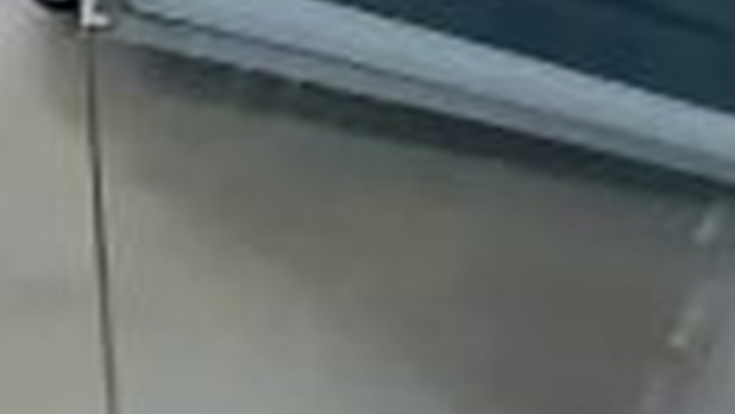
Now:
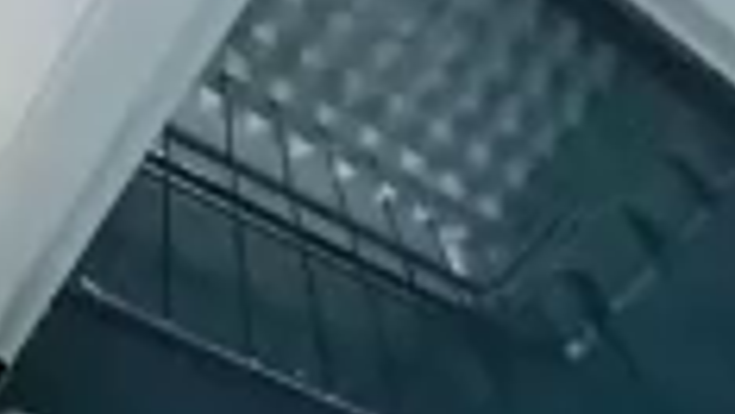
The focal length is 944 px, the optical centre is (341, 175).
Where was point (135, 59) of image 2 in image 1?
out of view
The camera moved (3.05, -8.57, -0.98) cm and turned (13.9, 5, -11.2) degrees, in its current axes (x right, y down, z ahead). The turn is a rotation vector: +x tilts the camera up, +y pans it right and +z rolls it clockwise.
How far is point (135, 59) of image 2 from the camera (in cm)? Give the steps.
Match in image 1: out of view, so can't triangulate
Depth by eye: about 21.7 cm
